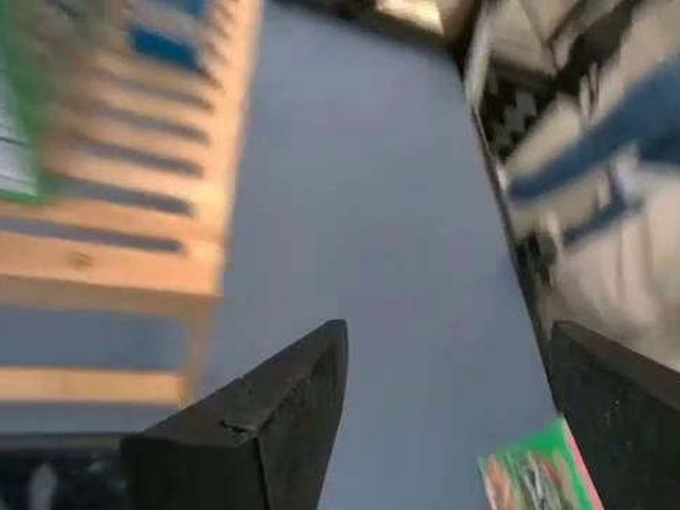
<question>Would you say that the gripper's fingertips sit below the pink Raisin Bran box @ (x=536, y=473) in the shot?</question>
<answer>no</answer>
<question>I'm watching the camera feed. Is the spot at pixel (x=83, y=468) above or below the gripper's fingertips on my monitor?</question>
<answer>below</answer>
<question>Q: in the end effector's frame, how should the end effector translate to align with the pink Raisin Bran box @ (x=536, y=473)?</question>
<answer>8.1 cm to the right, then 20.3 cm down</answer>
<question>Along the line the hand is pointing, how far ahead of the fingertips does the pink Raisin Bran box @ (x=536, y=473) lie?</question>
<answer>approx. 16.1 cm</answer>
